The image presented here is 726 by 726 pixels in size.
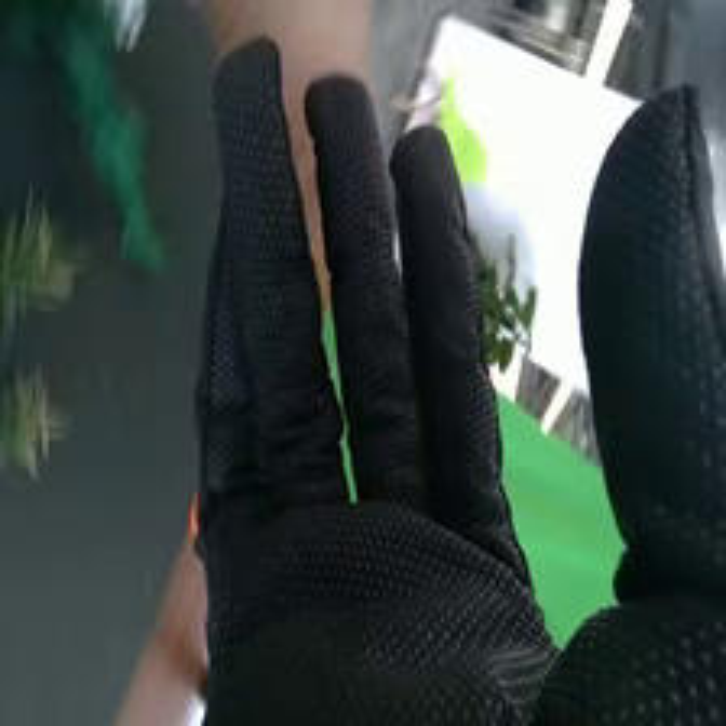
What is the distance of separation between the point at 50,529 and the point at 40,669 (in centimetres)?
5.7

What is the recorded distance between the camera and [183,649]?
0.37m

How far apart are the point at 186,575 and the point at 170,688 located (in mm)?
77

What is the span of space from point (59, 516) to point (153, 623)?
0.13m

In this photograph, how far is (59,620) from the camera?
0.748 feet

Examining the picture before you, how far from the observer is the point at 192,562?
34.5 cm

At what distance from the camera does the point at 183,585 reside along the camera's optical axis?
34.0 centimetres

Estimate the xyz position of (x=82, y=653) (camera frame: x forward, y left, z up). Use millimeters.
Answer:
(250, 195, -113)

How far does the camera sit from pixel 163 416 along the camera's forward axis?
274 millimetres

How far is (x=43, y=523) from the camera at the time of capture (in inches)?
8.06

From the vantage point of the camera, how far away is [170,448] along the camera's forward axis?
11.23 inches

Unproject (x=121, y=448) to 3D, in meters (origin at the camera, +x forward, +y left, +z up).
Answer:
(0.243, 0.164, -0.033)

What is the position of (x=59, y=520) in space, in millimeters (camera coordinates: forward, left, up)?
(214, 180, -53)

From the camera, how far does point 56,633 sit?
0.23 meters

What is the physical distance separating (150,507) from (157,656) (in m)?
0.10

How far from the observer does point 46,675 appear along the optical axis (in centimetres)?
22.9
